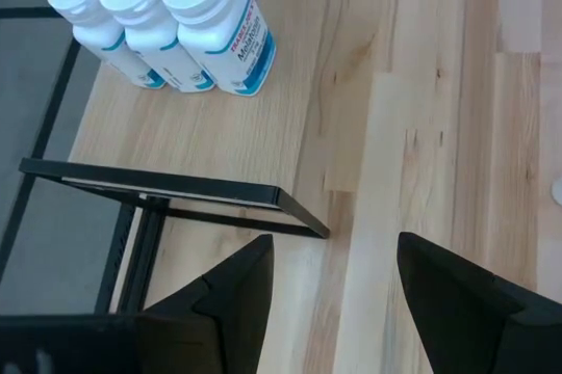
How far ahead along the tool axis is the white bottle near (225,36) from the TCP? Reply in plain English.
119 mm ahead.
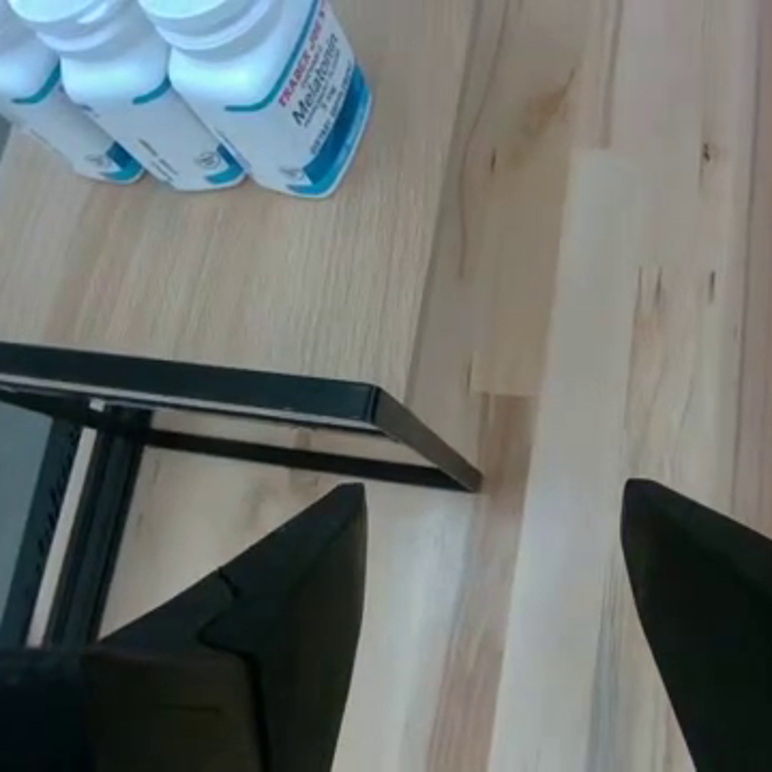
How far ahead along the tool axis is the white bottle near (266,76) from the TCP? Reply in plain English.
119 mm ahead.
